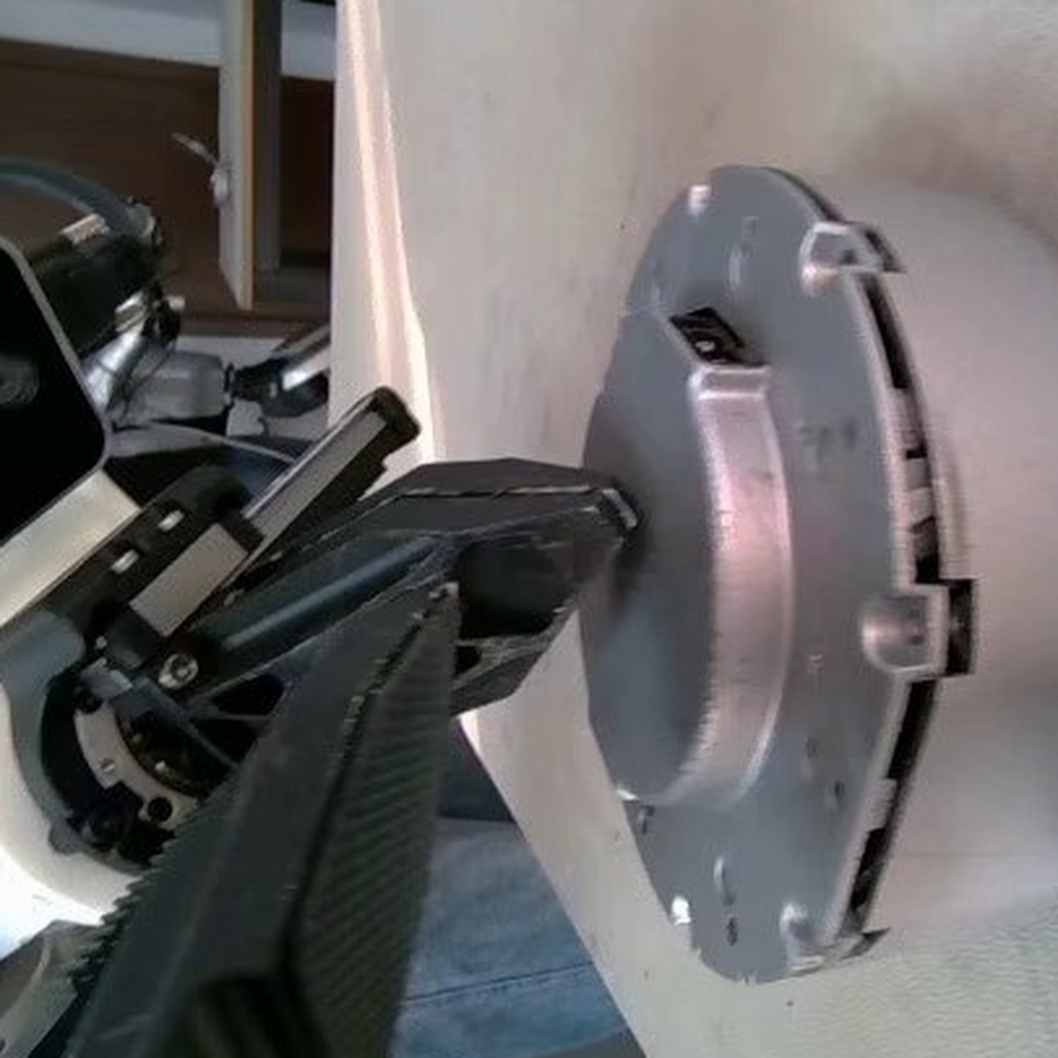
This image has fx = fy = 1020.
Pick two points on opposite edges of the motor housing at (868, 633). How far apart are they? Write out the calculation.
Actual span ≈ 6.9 cm
Edges: (855, 957), (888, 189)
Apparent span = sqrt((888 - 855)^2 + (957 - 189)^2) = 769 px
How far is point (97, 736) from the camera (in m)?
0.14
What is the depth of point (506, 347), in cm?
29.7
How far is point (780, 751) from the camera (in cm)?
9.6
